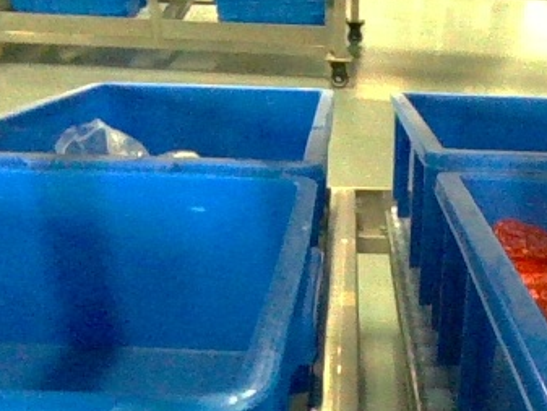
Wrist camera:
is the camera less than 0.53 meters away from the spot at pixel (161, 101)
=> no
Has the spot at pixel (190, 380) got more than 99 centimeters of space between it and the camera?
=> no
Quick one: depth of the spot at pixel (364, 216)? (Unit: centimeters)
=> 99.3 centimeters
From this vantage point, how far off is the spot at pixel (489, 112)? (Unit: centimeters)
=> 96.1 centimeters
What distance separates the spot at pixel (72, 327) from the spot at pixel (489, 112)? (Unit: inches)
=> 26.3 inches
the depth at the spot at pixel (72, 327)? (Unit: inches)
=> 23.3 inches
